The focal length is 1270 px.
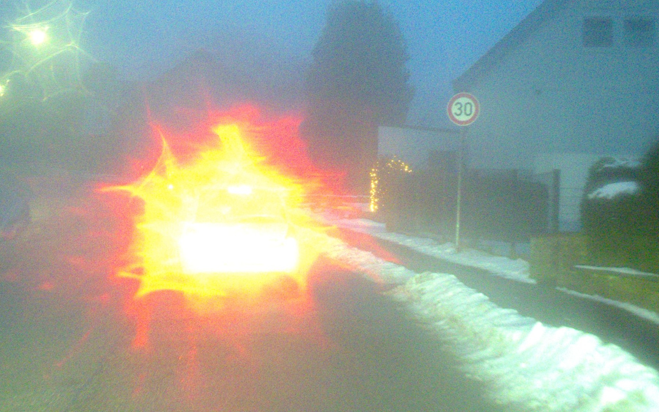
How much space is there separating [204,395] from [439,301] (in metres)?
6.10

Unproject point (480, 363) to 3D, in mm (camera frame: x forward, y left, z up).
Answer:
(10334, -1226, -1270)

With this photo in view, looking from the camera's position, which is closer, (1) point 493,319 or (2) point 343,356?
(2) point 343,356

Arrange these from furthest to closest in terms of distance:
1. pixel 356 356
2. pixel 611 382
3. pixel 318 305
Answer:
pixel 318 305, pixel 356 356, pixel 611 382

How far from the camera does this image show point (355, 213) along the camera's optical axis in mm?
38589

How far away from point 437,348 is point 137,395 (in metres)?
3.21

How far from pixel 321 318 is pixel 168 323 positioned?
165cm

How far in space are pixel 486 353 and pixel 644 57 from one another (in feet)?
97.0

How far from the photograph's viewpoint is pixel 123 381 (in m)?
9.57

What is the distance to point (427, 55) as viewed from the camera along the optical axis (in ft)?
74.8

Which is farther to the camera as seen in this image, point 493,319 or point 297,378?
point 493,319

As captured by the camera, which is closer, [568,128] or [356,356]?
[356,356]

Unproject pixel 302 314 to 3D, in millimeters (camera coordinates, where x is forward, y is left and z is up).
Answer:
(14248, 297, -1204)

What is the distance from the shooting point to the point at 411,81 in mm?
22738

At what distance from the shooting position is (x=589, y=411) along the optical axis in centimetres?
760

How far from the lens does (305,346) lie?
11374 millimetres

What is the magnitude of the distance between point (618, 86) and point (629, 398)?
3257 centimetres

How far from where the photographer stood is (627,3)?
38.8m

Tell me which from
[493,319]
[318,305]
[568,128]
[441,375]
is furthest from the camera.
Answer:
[568,128]

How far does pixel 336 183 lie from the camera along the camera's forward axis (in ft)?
181

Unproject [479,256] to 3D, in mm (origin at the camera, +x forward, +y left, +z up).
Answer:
(21551, -2540, -854)

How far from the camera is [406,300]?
15.6 metres

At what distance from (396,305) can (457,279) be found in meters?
1.00
